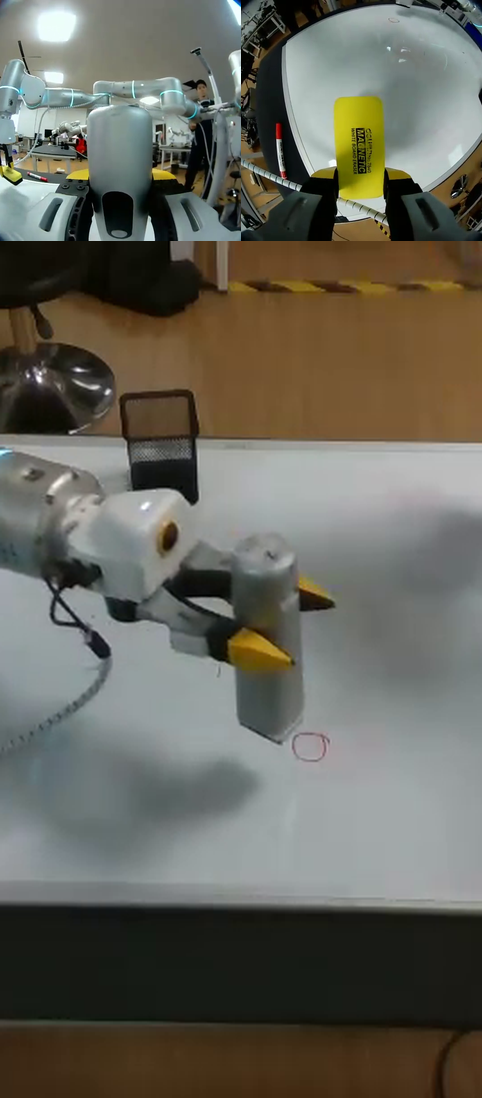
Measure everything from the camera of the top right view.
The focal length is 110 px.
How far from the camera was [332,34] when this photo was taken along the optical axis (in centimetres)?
21.3

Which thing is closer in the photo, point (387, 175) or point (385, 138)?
point (387, 175)

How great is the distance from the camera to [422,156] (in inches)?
6.41

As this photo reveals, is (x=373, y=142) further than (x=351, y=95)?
No

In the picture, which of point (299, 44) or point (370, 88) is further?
point (299, 44)

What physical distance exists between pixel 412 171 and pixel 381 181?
108mm

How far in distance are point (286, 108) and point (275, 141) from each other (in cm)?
9.2

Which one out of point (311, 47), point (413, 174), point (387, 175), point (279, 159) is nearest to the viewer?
point (387, 175)

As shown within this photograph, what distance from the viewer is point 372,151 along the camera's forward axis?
9.3cm

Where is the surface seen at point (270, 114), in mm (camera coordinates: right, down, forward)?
(-246, -18, 209)

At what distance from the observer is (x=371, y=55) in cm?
19.3

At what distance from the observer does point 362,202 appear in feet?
0.53

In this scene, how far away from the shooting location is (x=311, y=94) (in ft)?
0.64

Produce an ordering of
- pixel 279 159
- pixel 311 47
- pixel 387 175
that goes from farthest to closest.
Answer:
pixel 311 47, pixel 279 159, pixel 387 175

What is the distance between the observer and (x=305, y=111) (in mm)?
193

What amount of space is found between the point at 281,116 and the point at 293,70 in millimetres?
123

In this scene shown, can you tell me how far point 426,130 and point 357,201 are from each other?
18.9 centimetres

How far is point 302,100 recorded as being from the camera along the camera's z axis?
197 mm

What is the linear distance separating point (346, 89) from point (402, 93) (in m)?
0.10

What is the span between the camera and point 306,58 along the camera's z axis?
0.691 feet

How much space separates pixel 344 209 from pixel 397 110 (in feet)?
0.74

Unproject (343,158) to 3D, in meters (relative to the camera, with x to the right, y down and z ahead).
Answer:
(-0.017, 0.035, 0.091)

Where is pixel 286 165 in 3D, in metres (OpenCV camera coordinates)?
(-0.181, 0.108, 0.191)
